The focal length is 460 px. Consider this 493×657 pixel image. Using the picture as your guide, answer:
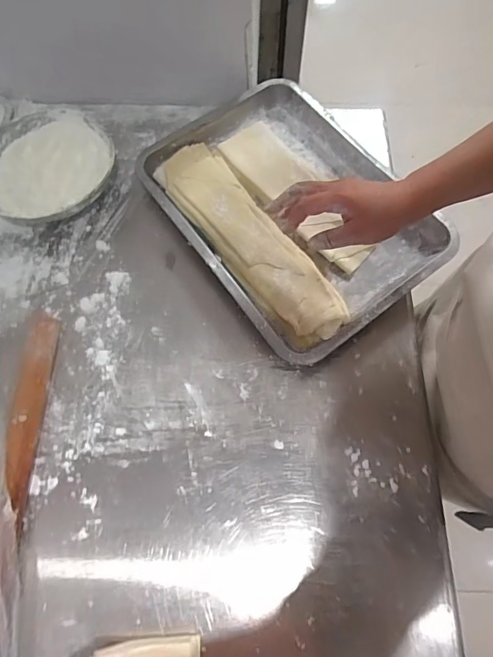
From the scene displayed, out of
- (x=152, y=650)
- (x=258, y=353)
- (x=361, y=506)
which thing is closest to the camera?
(x=152, y=650)

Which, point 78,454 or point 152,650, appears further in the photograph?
point 78,454

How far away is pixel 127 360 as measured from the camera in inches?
22.89

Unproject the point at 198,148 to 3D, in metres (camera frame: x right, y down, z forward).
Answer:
(-0.074, -0.276, 0.655)

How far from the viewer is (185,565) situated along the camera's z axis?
0.509 meters

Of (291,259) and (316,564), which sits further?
(291,259)

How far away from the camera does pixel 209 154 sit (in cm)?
65.2

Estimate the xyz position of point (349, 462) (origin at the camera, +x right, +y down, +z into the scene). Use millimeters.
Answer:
(115, 141, 537)

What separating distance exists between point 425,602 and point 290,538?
140mm

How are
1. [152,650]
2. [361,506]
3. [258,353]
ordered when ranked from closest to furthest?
[152,650] < [361,506] < [258,353]

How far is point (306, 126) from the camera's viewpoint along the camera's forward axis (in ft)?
2.208

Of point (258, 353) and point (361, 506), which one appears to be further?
point (258, 353)

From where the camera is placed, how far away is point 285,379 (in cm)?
56.7

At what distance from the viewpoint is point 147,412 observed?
55.7 cm

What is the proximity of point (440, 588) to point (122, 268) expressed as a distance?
0.505 metres

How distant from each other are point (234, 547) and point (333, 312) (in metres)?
0.272

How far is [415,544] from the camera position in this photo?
0.511 meters

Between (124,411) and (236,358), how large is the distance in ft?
0.470

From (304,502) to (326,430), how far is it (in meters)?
0.077

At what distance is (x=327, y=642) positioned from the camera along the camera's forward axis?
0.489 metres

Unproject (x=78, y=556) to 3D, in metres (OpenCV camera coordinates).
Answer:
(-0.169, 0.222, 0.514)

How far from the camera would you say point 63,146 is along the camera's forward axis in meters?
0.656

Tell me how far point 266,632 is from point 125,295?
1.280 feet
